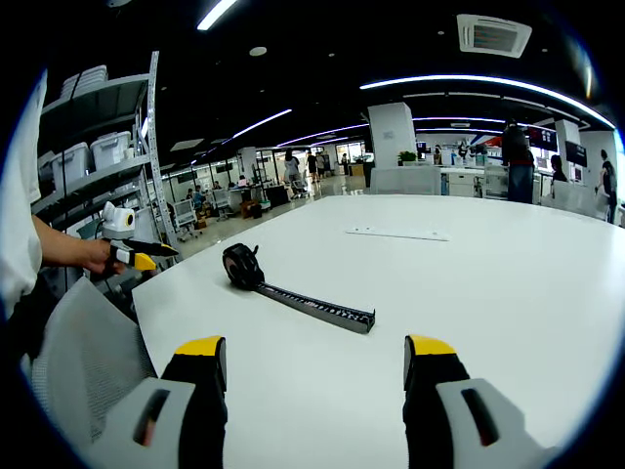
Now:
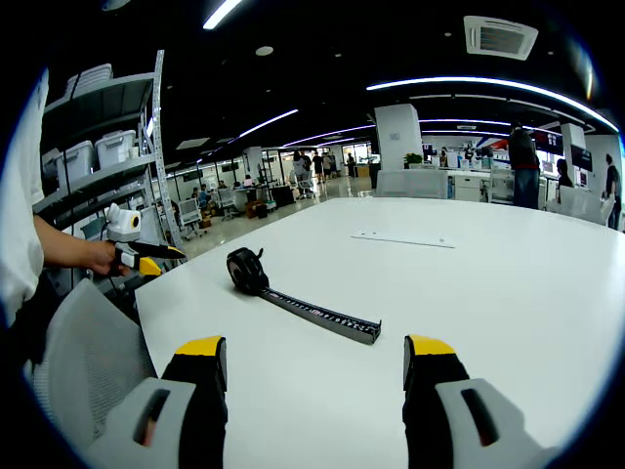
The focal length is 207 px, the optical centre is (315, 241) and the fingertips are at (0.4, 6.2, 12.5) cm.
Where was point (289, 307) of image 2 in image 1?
[285, 300]
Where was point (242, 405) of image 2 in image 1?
[242, 404]
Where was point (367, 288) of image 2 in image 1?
[361, 280]
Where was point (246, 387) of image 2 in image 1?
[246, 385]
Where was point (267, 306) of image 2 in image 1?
[263, 300]
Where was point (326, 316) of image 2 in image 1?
[321, 307]
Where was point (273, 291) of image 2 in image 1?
[269, 285]
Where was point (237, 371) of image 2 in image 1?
[237, 369]
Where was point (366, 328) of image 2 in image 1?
[360, 318]
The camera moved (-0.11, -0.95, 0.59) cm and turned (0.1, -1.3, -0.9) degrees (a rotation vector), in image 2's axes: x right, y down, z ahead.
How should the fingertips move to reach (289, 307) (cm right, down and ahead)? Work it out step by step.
In image 1: (285, 300)
Lens distortion: small
With the camera's turn undone = (285, 300) rotated by (-0.1, 1.3, 0.9) degrees = (289, 300)
Disparity in y = 300 − 307 = -7 px, too small to triangulate
Estimated depth ≈ 32.2 cm
Right of the camera ≈ -4.3 cm
Down from the camera ≈ 10.7 cm
From the fingertips = (right, down, depth) − fingertips = (-4.3, 10.7, 32.2) − (0.4, 6.2, 12.5) = (-4.7, 4.5, 19.7) cm
Between the fingers? no
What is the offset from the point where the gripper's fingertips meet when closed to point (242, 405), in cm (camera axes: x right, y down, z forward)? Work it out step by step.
In image 1: (242, 404)
Lens distortion: too large to triangulate
Estimated depth ≈ 16.2 cm
Right of the camera ≈ -8.0 cm
Down from the camera ≈ 18.0 cm
From the fingertips = (right, down, depth) − fingertips = (-8.0, 18.0, 16.2) − (0.4, 6.2, 12.5) = (-8.4, 11.8, 3.7) cm
Between the fingers? no
